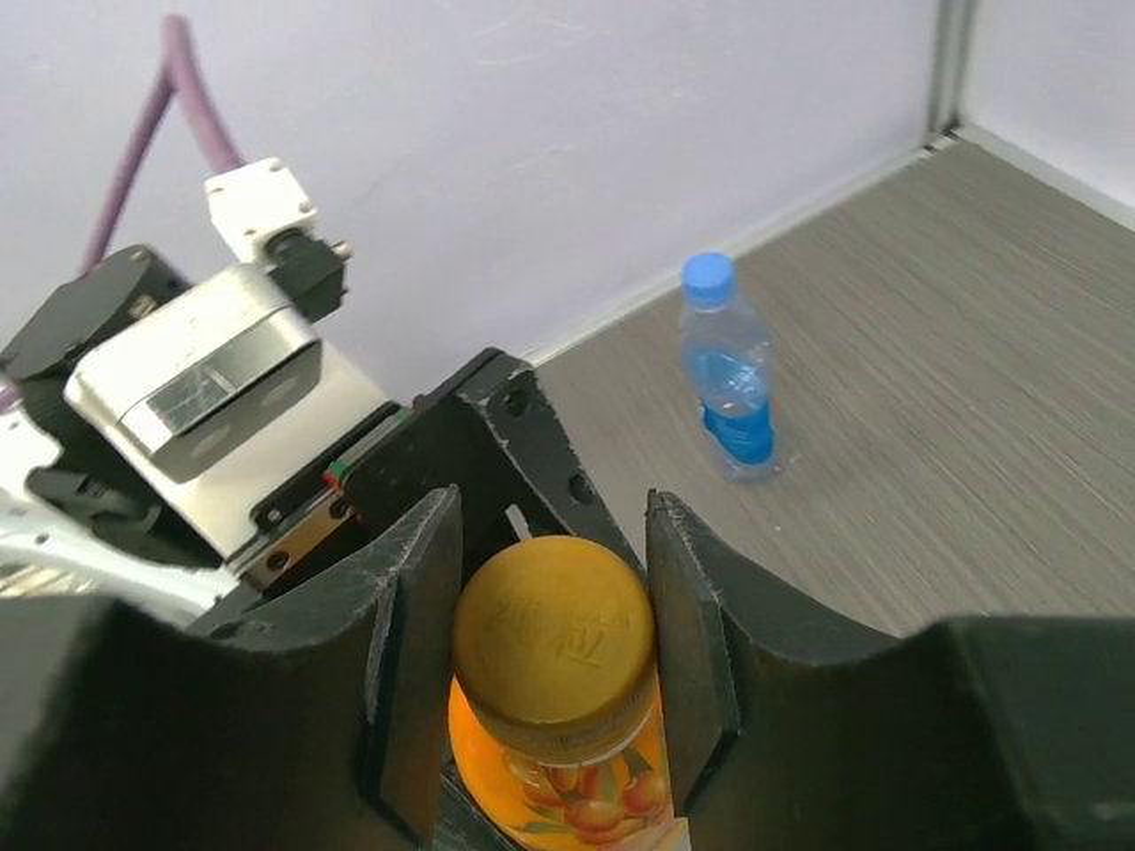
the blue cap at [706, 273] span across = 32 mm
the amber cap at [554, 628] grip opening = 35 mm
